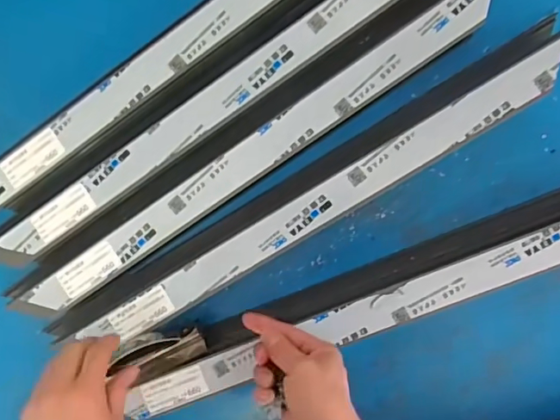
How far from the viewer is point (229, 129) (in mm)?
527

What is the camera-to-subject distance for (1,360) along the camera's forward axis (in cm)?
59.3

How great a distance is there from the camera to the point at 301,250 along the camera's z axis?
568mm

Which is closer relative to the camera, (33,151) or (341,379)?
(341,379)

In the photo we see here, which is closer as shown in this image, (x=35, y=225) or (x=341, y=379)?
(x=341, y=379)

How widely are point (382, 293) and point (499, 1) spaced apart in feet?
1.071

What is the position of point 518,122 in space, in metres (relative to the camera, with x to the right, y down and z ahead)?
(0.245, -0.088, 0.543)

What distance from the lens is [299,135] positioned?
51.7cm

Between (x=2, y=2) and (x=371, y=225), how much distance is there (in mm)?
493

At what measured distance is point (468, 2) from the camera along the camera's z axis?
0.504 m

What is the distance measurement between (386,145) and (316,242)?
0.129 meters

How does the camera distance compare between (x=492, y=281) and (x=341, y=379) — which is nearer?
(x=341, y=379)

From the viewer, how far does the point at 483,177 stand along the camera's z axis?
55.2cm

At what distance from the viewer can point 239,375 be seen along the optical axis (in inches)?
20.52

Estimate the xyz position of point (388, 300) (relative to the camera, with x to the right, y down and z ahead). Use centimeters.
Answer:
(10.8, 9.2, 51.0)

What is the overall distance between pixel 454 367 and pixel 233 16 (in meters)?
0.433

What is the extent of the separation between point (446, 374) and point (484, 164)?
0.749ft

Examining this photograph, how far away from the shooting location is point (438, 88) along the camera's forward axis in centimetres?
54.2

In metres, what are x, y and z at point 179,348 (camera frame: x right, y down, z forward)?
(-0.108, 0.149, 0.537)

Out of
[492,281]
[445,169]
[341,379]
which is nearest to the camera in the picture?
[341,379]

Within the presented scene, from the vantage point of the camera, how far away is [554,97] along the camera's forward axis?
1.776ft

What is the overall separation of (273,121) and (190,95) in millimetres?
90

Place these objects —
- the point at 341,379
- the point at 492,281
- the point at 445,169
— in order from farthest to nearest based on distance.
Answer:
1. the point at 445,169
2. the point at 492,281
3. the point at 341,379
